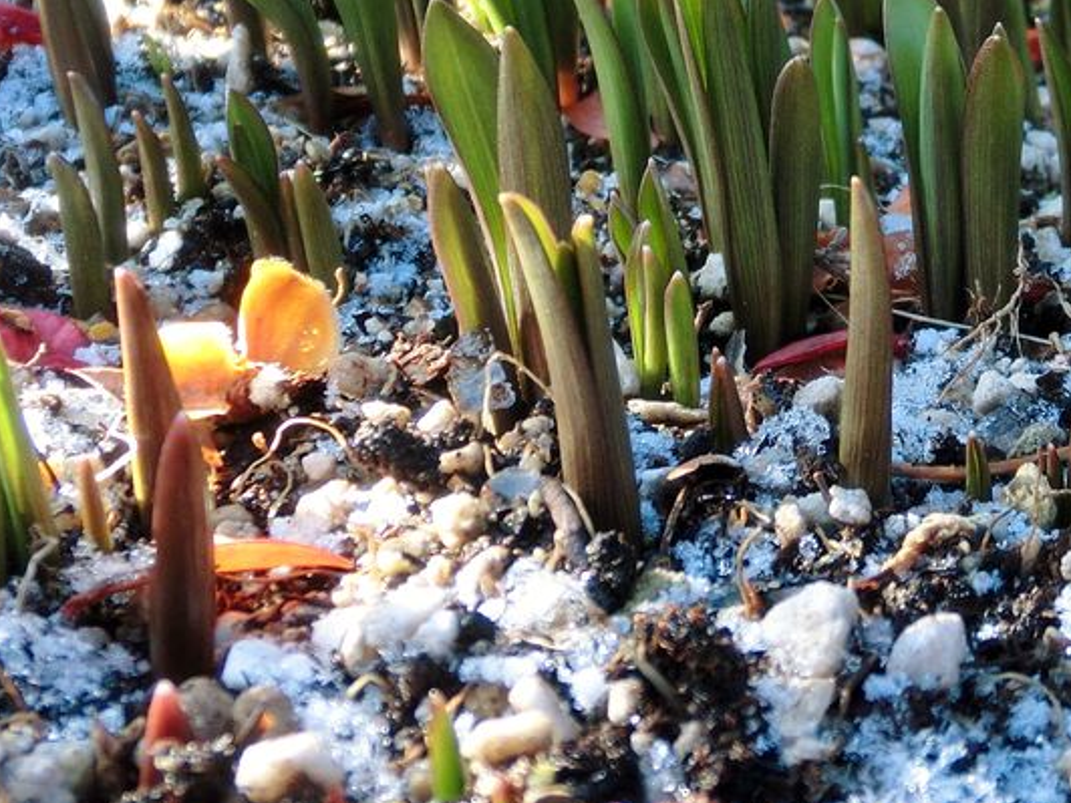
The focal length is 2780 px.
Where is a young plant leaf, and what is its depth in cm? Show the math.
Location: (868, 355)
Edge pixels: (862, 182), (870, 500)
Span in the image = √((870 − 862)² + (500 − 182)²) = 318 px
True span ≈ 3.9 cm
Distance = focal length × true span ÷ span in the image = 2780 × 3.9 ÷ 318 = 34.1 cm
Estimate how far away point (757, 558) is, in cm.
34.2
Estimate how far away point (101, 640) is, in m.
0.323
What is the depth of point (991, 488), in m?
0.359
